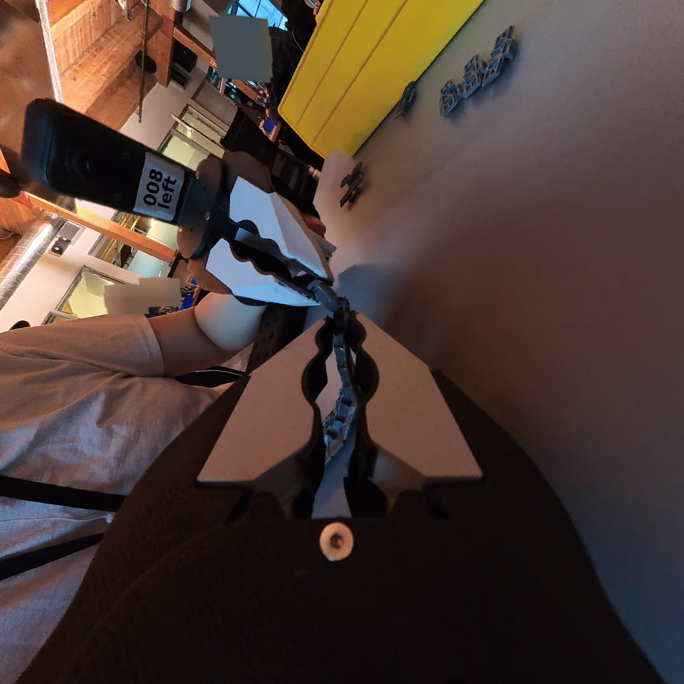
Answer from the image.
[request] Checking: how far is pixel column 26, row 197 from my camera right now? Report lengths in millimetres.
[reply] 3540
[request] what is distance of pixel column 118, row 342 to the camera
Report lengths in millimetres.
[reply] 373
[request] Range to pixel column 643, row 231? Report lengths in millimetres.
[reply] 92
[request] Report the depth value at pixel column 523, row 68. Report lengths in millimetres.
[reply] 167
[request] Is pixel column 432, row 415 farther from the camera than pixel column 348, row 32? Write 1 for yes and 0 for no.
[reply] 0
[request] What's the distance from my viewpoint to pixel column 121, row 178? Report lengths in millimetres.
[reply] 182
